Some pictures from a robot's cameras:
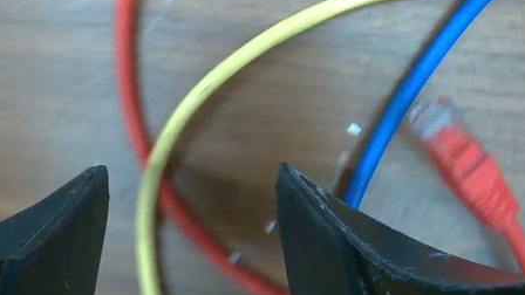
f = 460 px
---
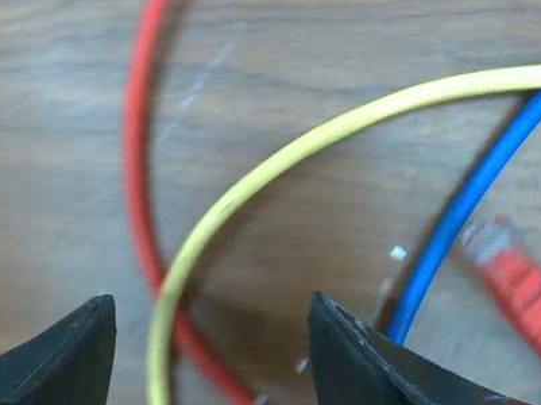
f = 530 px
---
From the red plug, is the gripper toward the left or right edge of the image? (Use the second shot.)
left
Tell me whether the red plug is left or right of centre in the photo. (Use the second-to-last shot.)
right
